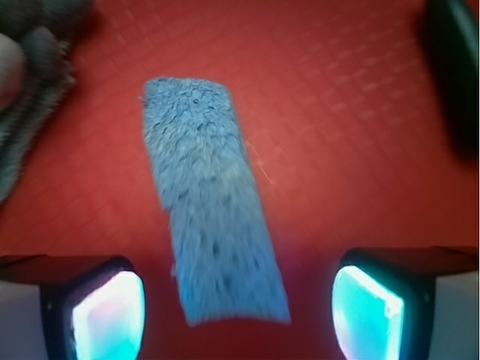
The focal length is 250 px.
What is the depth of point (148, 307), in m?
0.081
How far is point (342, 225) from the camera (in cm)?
8.5
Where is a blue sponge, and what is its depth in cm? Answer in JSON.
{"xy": [211, 240], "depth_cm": 6.3}
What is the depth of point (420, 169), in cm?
8.8
